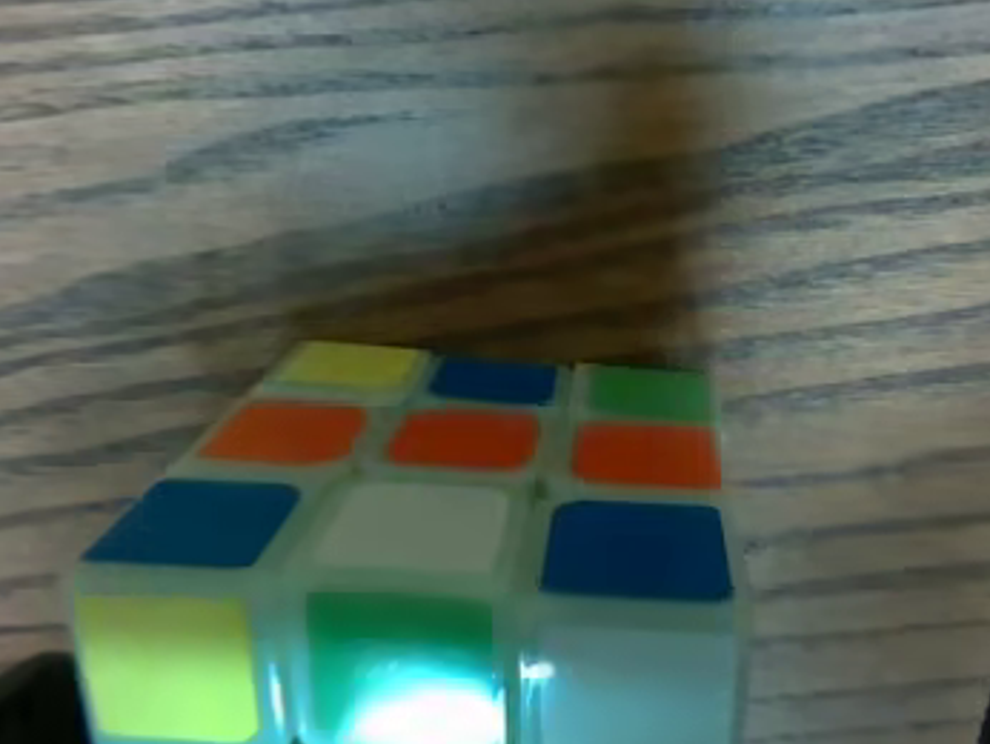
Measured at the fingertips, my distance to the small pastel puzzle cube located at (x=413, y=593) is 3 cm.
